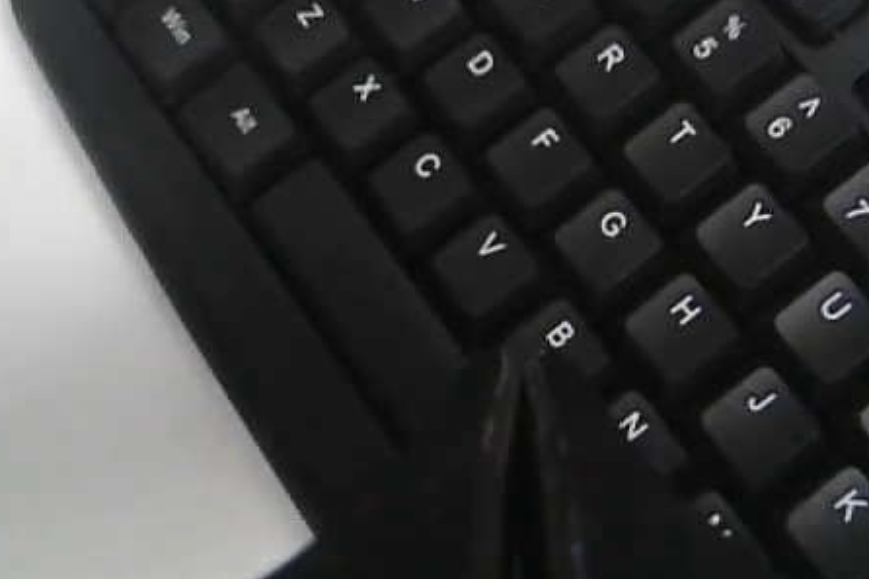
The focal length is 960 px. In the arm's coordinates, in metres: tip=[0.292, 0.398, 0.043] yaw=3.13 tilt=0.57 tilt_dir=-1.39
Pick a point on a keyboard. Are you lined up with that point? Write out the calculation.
Keyboard: pixel (437, 69)
Spot straight below the gripper: (538, 457)
Offset right in the picture ≈ -0.020 m
Offset up in the picture ≈ 0.068 m
Picture right, in the arm's axes = (cos(yaw), sin(yaw)) = (cos(3.13), sin(3.13)) = (-1.000, 0.012)
Picture up, in the arm's axes = (-sin(yaw), cos(yaw)) = (-0.012, -1.000)
Move = offset right · picture right + offset up · picture up = -0.020 · (-1.000, 0.012) + 0.068 · (-0.012, -1.000) = (0.019, -0.068) m
New position = tip + move = (0.292, 0.398) + (0.019, -0.068) = (0.311, 0.330) m
Distance to move = √(0.019² + (-0.068)²) = 0.071 m
Lined up (within 0.02 m)? 0.071 ≥ 0.02, so no
